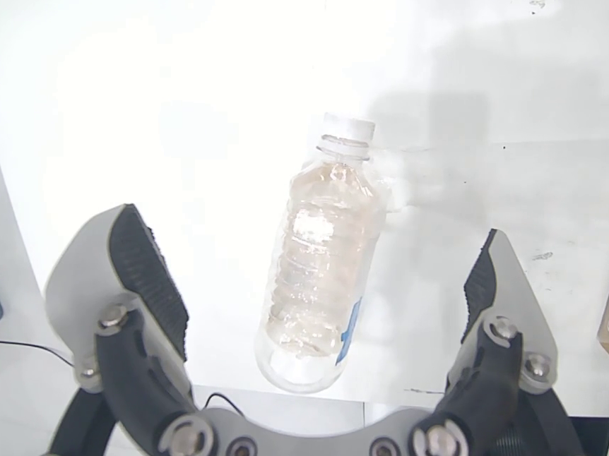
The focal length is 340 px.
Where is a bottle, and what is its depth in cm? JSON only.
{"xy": [337, 212], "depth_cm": 19.6}
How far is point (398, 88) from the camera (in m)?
0.213
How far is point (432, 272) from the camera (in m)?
0.250
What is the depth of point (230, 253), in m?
0.270
